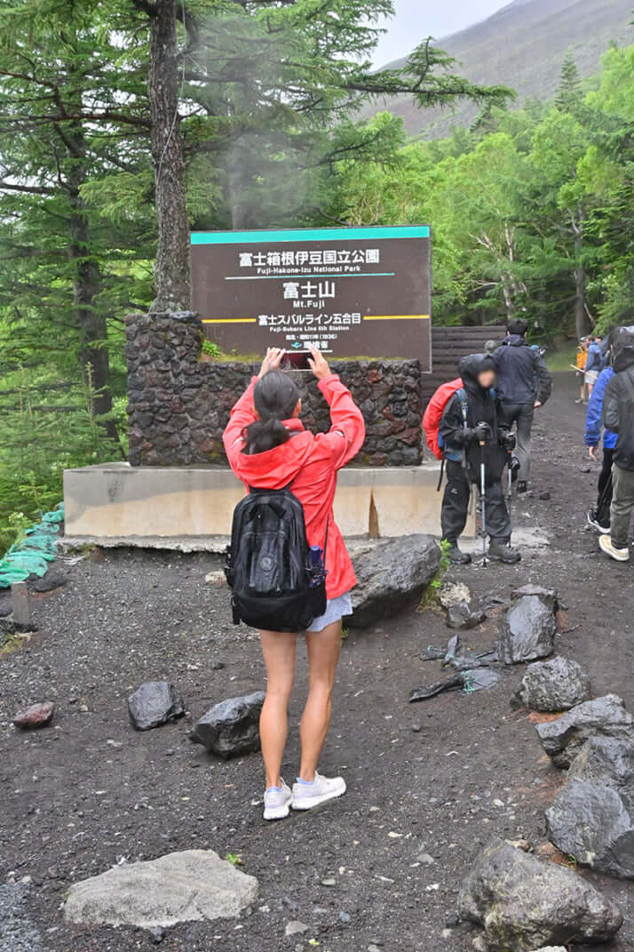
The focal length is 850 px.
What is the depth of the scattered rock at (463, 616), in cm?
687.1
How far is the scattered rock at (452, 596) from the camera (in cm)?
731.2
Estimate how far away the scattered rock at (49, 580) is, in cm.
881.2
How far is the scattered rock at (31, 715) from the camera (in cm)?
585.4
